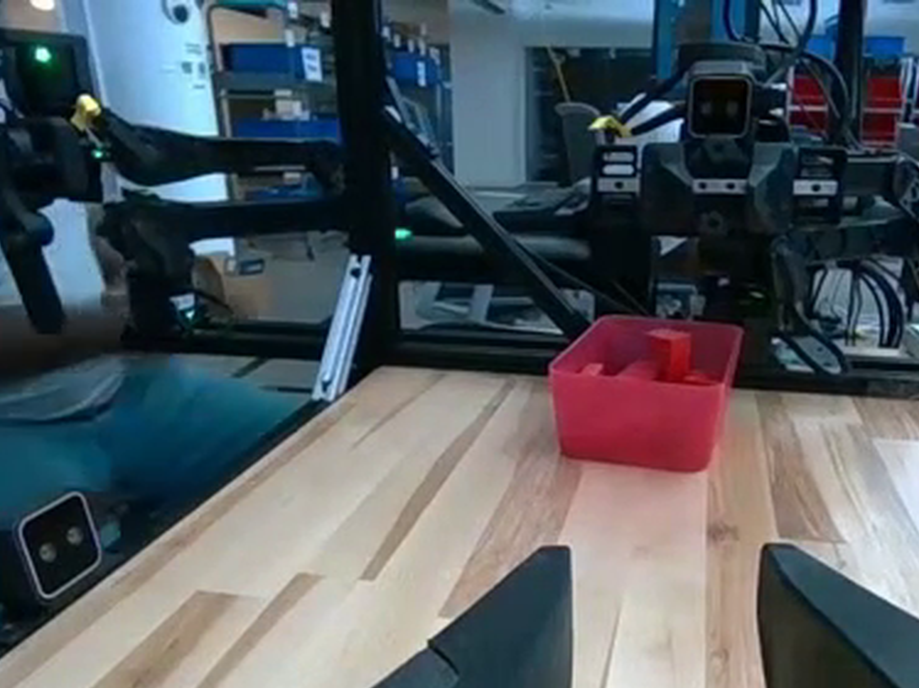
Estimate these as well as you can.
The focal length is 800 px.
Q: Estimate the distance from the fingertips to the red bin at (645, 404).
[A] 17.7in
[B] 4.2in
[C] 8.6in
[D] 36.5in
A: A
